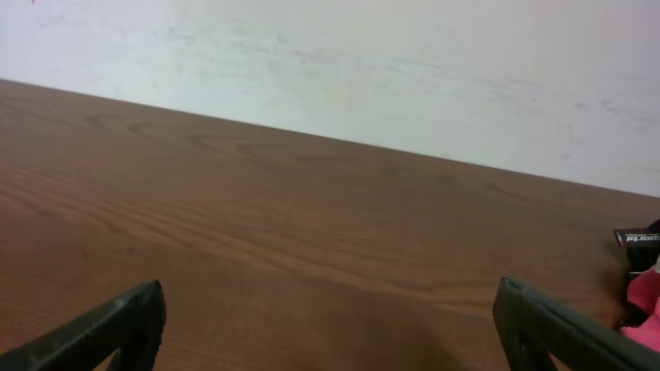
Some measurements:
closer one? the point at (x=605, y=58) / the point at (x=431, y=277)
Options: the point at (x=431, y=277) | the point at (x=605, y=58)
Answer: the point at (x=431, y=277)
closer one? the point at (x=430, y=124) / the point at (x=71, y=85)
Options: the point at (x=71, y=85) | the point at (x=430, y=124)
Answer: the point at (x=430, y=124)
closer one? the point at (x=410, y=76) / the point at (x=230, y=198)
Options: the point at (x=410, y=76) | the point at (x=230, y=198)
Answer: the point at (x=230, y=198)
